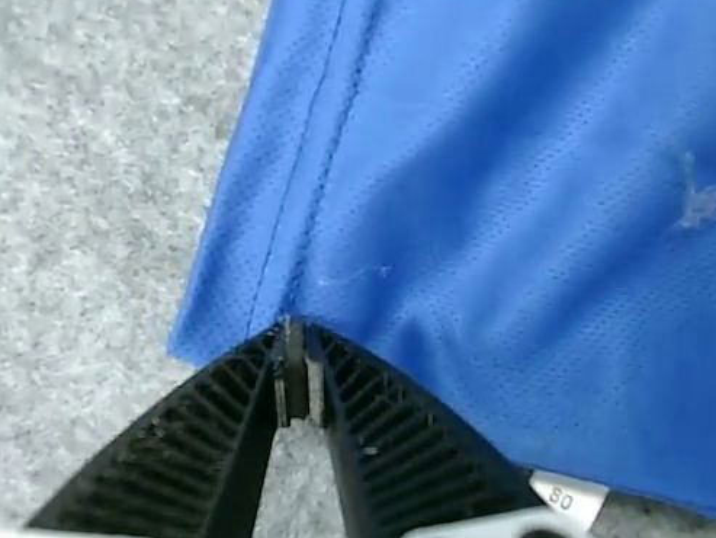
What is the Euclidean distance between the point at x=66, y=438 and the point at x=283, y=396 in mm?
roughly 50 millimetres
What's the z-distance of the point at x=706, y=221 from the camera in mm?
Looks like 118 millimetres.
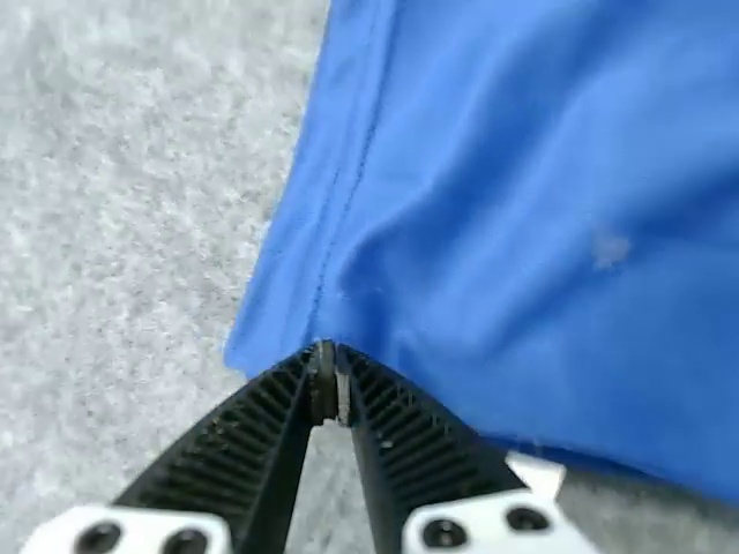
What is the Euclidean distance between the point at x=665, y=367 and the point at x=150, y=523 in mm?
roughly 112 millimetres
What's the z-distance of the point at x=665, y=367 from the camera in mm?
Looks like 121 millimetres.
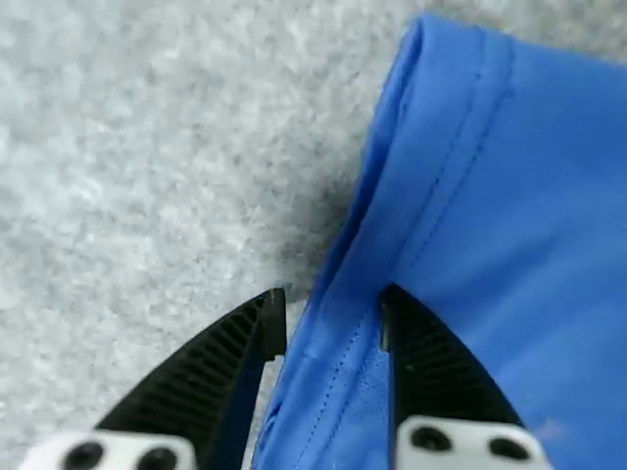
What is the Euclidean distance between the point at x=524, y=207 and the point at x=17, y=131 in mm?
roughly 123 millimetres
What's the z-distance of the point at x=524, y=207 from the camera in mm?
Looks like 113 millimetres.
